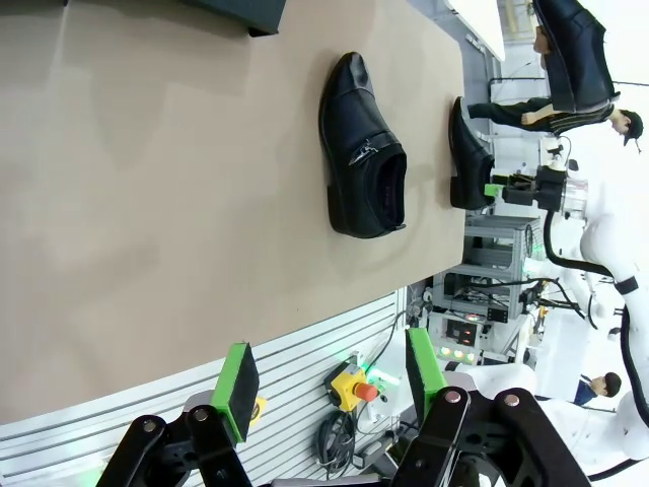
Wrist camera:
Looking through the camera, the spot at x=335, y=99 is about 48 cm away.
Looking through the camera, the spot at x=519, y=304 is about 222 cm away.
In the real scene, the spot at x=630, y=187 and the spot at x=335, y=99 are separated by 341 cm, point to point.
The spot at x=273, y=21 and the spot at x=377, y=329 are 75 cm apart.
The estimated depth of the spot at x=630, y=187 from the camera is 249 cm.
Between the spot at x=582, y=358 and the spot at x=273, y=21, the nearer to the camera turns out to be the spot at x=273, y=21.
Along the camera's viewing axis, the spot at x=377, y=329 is 91 cm out.
